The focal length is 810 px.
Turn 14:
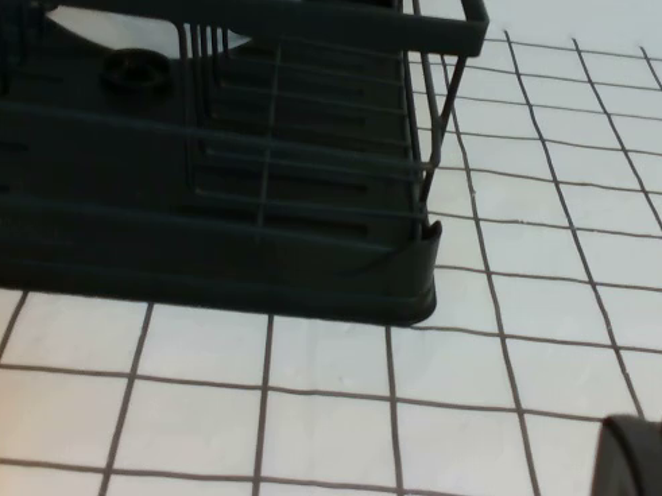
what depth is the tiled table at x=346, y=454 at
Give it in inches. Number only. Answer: 12.3
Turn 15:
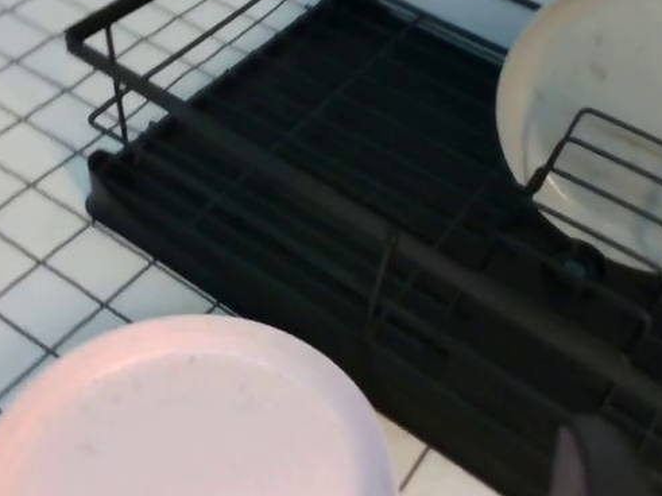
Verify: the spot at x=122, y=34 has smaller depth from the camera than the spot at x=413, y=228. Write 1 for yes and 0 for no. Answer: 0
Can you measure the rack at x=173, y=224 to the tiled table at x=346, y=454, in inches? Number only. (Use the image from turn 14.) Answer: 4.6
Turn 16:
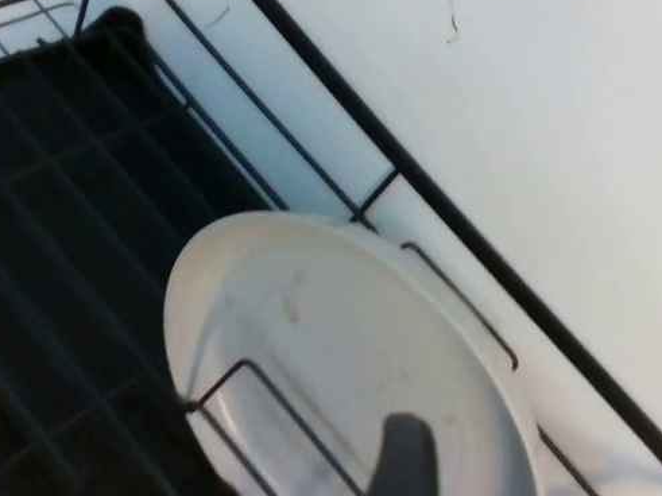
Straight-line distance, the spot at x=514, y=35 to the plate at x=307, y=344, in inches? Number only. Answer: 6.6
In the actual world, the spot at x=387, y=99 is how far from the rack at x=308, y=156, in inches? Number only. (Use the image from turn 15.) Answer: 3.6
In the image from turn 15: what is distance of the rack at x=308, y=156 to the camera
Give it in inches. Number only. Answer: 22.8
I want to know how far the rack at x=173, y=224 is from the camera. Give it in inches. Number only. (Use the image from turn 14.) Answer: 13.3
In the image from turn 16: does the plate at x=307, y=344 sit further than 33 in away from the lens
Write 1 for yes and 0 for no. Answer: 0
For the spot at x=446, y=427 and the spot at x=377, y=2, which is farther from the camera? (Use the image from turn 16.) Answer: spot at x=377, y=2
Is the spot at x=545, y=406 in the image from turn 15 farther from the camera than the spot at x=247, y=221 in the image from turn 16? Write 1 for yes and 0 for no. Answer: 1
